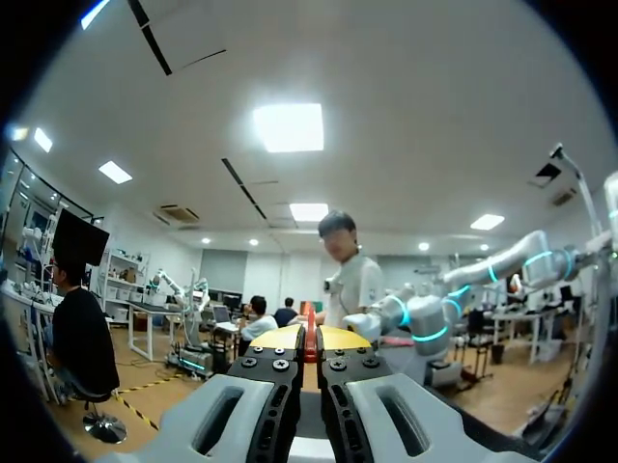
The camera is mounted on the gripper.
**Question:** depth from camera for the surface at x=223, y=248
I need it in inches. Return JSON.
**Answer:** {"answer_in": 203.5}

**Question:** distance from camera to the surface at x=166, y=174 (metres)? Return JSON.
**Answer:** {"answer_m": 2.259}

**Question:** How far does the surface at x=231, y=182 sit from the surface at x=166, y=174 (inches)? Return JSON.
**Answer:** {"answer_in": 40.4}

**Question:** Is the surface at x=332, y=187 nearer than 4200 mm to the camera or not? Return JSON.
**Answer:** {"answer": true}

